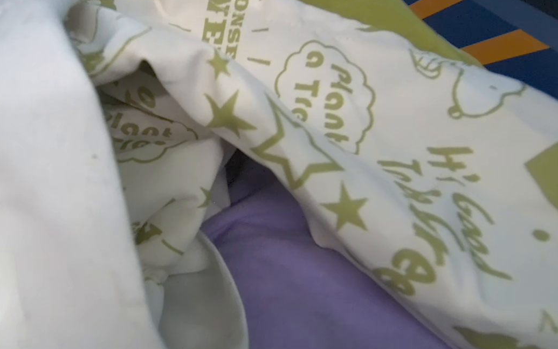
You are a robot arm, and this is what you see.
depth to the printed fabric at (453, 191) = 0.133 m
the surface at (538, 336) distance from viewpoint = 0.116 m
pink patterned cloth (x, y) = can't see any pink patterned cloth
Euclidean distance the surface at (225, 64) to the surface at (550, 210) = 0.107 m
